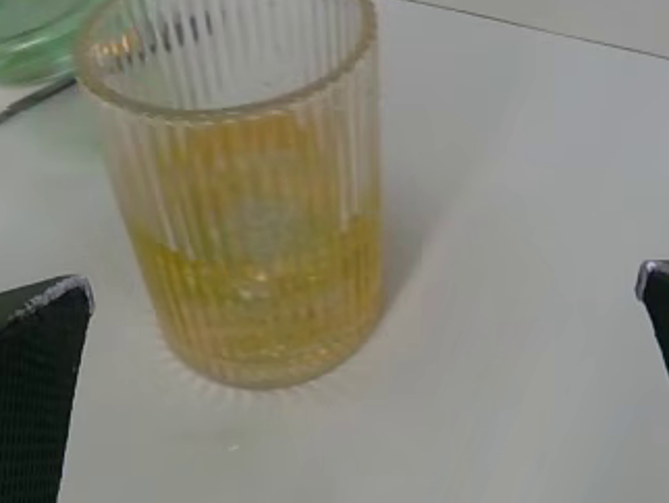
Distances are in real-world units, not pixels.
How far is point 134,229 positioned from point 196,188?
34 millimetres

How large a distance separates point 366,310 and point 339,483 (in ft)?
0.157

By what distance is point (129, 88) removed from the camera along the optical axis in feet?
0.651

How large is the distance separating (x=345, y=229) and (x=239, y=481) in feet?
0.227

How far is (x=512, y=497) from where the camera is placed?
0.198 meters

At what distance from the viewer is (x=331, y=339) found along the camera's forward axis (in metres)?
0.220

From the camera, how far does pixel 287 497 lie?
0.664 ft

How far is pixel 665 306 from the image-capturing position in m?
0.101

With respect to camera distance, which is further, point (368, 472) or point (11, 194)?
point (11, 194)

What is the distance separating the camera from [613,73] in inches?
12.45

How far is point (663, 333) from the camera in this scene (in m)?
0.102

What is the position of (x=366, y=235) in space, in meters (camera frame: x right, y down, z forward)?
(0.008, -0.004, 0.210)

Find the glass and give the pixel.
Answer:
(244, 171)

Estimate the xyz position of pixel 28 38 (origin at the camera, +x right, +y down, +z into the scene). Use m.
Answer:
(-0.098, -0.068, 0.252)

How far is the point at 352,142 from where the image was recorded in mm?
183
